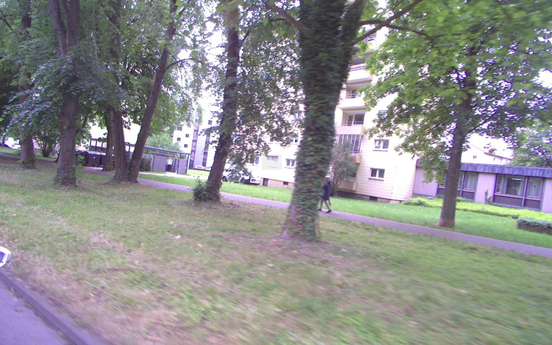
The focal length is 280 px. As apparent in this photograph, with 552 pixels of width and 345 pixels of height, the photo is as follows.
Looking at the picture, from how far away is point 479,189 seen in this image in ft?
81.7

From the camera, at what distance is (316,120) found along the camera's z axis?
5304 mm

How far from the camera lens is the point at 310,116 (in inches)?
205

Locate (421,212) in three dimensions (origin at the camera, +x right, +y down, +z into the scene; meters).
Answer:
(9.96, 2.14, 19.66)

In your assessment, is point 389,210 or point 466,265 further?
point 389,210

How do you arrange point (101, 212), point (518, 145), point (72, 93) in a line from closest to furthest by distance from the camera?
point (101, 212) → point (72, 93) → point (518, 145)

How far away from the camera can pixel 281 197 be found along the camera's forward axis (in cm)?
1916

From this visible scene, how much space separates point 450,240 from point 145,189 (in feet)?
43.6

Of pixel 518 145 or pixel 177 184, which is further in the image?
pixel 177 184

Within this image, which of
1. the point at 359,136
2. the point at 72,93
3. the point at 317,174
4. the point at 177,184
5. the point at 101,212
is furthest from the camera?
the point at 359,136

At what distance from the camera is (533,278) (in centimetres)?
601

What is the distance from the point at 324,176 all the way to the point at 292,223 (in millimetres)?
1134

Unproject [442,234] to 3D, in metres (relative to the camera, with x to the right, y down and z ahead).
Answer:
(6.34, 2.00, 10.89)

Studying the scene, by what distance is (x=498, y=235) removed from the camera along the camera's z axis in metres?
12.6

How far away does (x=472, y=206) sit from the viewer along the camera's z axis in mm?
22125

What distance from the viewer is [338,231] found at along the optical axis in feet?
29.4

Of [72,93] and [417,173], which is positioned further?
[417,173]

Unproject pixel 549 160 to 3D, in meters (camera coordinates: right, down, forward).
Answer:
(41.83, -2.90, 43.57)

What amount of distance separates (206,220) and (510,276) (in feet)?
23.4

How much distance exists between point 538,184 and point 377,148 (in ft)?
41.0

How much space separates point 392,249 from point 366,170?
20750mm

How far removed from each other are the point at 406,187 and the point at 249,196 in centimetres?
1755

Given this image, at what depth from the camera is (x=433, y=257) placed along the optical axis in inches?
271
